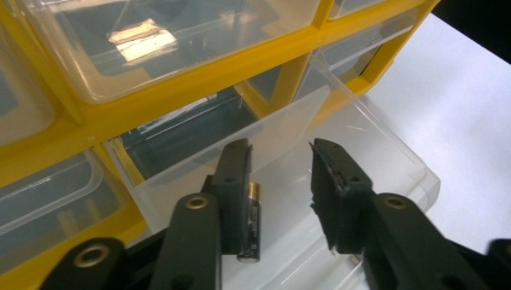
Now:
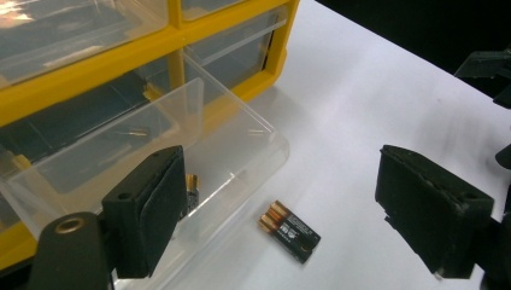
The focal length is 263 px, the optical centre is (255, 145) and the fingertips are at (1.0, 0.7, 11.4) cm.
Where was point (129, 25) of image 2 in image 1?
[265, 20]
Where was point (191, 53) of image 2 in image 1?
[321, 57]
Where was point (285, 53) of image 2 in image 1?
[391, 62]
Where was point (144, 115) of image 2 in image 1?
[263, 125]
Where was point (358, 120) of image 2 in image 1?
[457, 147]
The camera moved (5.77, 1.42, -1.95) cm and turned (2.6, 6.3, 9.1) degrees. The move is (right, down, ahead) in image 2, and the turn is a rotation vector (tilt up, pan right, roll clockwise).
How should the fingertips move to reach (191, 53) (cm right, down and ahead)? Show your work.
Match in image 1: (321, 57)
Lens distortion: small
Without the rotation = (321, 57) rotated by (-2.6, -6.3, -9.1) degrees = (277, 65)
Parallax in x = 277 − 191 = 86 px
Pixels from centre = 277 − 255 = 22 px
Depth = (focal length × move right − pixels from centre × move ahead) / parallax = (263 × 5.77 − 22 × (-1.95)) / 86 = (1517.51 − (-42.9)) / 86 = 1560.41 / 86 = 18.1 cm
Right of the camera = (x − centre x) × depth / focal length = (191 − 255) × 18.1 / 263 = -4.4 cm
Down from the camera = (y − centre y) × depth / focal length = (53 − 145) × 18.1 / 263 = -6.3 cm
From the fingertips = (right, down, depth) − fingertips = (-4.4, -6.3, 18.1) − (1.0, 0.7, 11.4) = (-5.4, -7.0, 6.7) cm
Is that point where the fingertips would close? no
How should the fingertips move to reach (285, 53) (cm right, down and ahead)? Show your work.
Match in image 1: (391, 62)
Lens distortion: small
Without the rotation = (391, 62) rotated by (-2.6, -6.3, -9.1) degrees = (342, 61)
Parallax in x = 342 − 285 = 57 px
Pixels from centre = 342 − 255 = 87 px
Depth = (focal length × move right − pixels from centre × move ahead) / parallax = (263 × 5.77 − 87 × (-1.95)) / 57 = (1517.51 − (-169.65)) / 57 = 1687.16 / 57 = 29.6 cm
Right of the camera = (x − centre x) × depth / focal length = (285 − 255) × 29.6 / 263 = 3.4 cm
Down from the camera = (y − centre y) × depth / focal length = (53 − 145) × 29.6 / 263 = -10.4 cm
From the fingertips = (right, down, depth) − fingertips = (3.4, -10.4, 29.6) − (1.0, 0.7, 11.4) = (2.4, -11.1, 18.2) cm
Is that point where the fingertips would close? no
